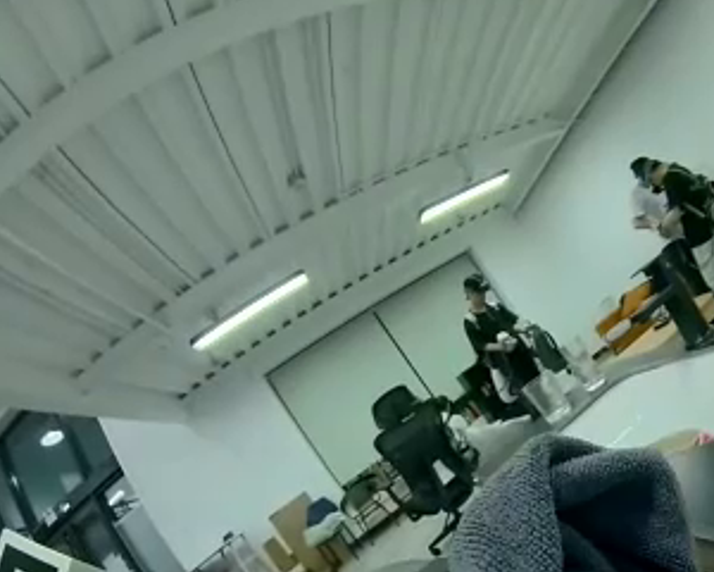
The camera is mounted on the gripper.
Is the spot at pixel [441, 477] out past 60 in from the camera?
Yes
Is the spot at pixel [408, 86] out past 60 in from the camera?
Yes
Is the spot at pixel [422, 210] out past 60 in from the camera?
Yes
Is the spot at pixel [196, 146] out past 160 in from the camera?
No
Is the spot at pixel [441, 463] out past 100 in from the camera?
No
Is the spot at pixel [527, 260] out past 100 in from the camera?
Yes
